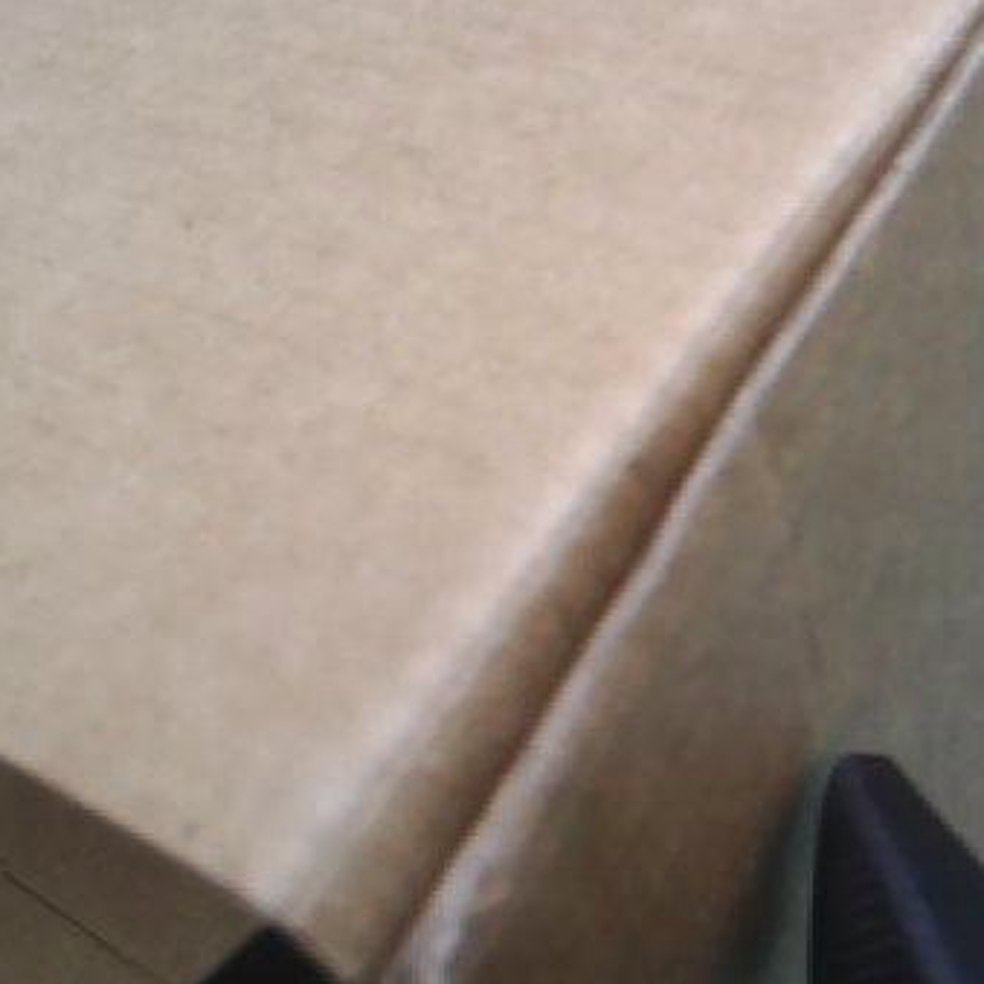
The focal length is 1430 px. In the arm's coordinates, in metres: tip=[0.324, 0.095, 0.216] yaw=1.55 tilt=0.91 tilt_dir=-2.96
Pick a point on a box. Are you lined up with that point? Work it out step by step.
Box: at (294, 288)
Going straight down, the gripper lands at: (654, 855)
Error right in the image ≈ -0.013 m
Error up in the image ≈ 0.026 m
Image right, in the arm's axes = (cos(yaw), sin(yaw)) = (cos(1.55), sin(1.55)) = (0.021, 1.000)
Image up, in the arm's axes = (-sin(yaw), cos(yaw)) = (-1.000, 0.021)
Move = error right × image right + error up × image up = -0.013 × (0.021, 1.000) + 0.026 × (-1.000, 0.021) = (-0.026, -0.012) m
New position = tip + move = (0.324, 0.095) + (-0.026, -0.012) = (0.298, 0.083) m
Length of the move = √((-0.026)² + (-0.012)²) = 0.029 m
Lined up (within 0.02 m)? 0.029 ≥ 0.02, so no
